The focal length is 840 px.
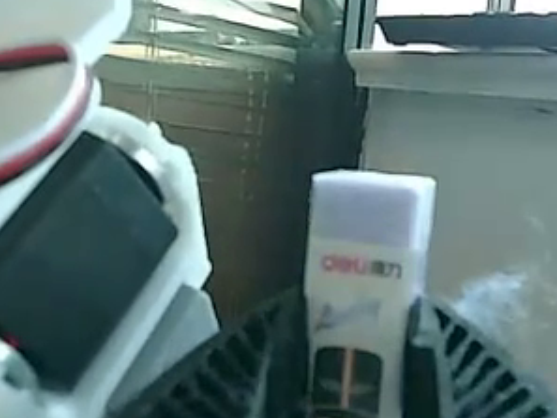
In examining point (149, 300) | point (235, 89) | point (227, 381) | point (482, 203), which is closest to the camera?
point (227, 381)

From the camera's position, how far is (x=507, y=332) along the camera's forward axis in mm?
598

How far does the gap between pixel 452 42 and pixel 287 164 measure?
0.211 m

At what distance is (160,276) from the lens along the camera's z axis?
0.138m

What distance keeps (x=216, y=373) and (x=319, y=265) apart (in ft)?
0.077

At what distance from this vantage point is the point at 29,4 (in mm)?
147

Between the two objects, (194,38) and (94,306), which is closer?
(94,306)

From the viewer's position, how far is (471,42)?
1.866 ft

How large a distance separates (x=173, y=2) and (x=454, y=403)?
60.9 centimetres

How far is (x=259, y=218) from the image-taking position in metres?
0.737

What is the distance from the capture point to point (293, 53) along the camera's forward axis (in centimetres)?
72.8

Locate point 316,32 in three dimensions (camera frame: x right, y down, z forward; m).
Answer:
(0.032, -0.154, 0.732)

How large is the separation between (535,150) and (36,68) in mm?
487

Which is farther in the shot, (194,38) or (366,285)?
(194,38)

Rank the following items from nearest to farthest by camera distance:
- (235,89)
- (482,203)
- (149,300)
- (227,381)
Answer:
(227,381) < (149,300) < (482,203) < (235,89)

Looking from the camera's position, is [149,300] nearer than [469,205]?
Yes

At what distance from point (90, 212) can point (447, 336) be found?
53 mm

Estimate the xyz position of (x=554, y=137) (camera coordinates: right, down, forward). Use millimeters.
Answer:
(186, -48, 552)

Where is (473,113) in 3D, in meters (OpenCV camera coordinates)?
(0.145, -0.071, 0.617)

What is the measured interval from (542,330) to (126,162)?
0.494m

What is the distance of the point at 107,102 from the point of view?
66.1 cm

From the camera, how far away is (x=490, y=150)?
60.4cm

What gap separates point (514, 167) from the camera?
0.584m
